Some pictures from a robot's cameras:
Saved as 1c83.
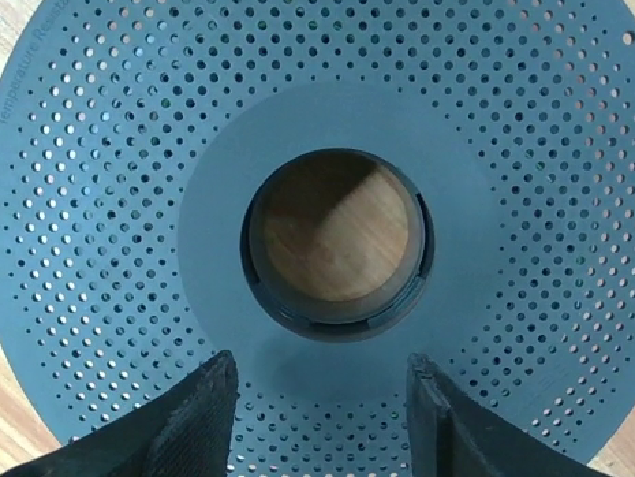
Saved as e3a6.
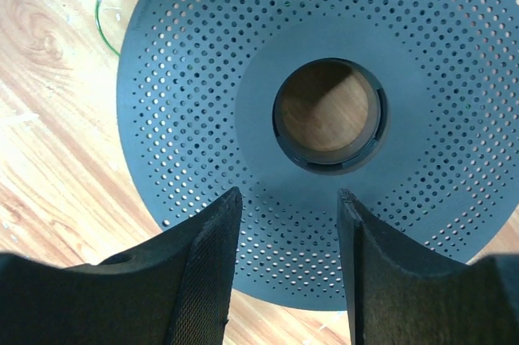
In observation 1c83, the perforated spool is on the left.
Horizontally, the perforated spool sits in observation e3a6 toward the right.
